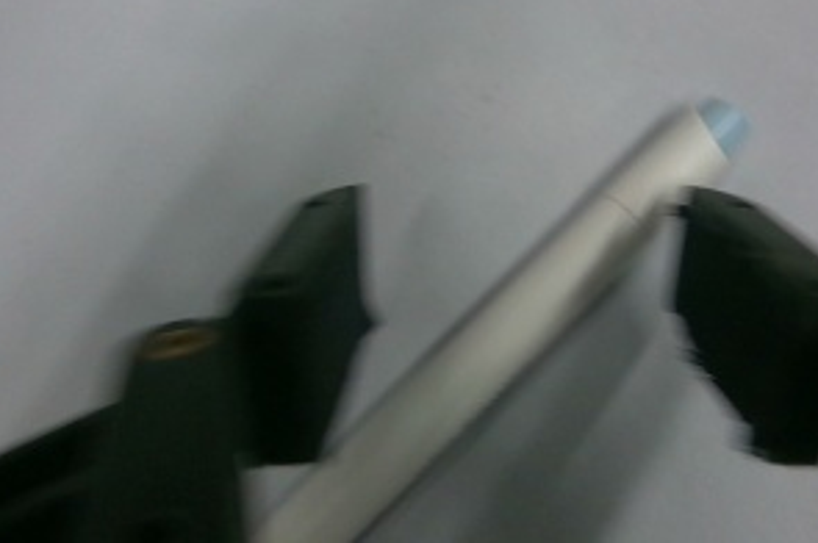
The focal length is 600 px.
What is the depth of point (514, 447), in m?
0.11
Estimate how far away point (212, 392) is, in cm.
5.7
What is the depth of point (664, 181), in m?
0.11
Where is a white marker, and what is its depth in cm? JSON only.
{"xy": [544, 295], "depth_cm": 10.8}
